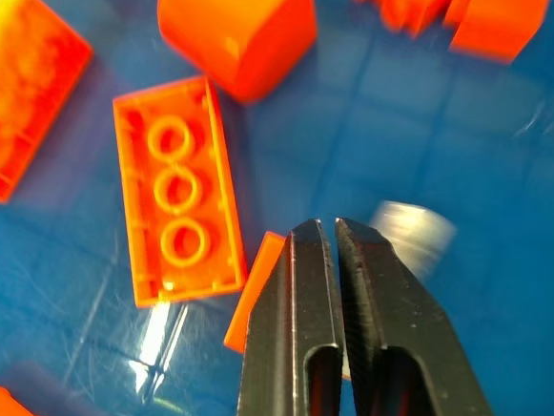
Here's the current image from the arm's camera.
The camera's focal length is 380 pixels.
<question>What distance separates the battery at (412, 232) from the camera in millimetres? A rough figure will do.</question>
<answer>115</answer>
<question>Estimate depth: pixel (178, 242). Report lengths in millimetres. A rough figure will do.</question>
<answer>118</answer>
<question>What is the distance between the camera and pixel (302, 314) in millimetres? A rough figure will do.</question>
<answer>64</answer>
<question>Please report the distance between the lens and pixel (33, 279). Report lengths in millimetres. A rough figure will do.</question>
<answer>127</answer>
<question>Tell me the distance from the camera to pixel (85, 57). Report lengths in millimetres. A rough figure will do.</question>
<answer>135</answer>
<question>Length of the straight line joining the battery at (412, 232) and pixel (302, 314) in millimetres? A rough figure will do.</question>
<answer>64</answer>
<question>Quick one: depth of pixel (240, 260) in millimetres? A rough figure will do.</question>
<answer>114</answer>
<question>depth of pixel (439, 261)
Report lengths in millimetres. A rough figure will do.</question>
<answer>113</answer>
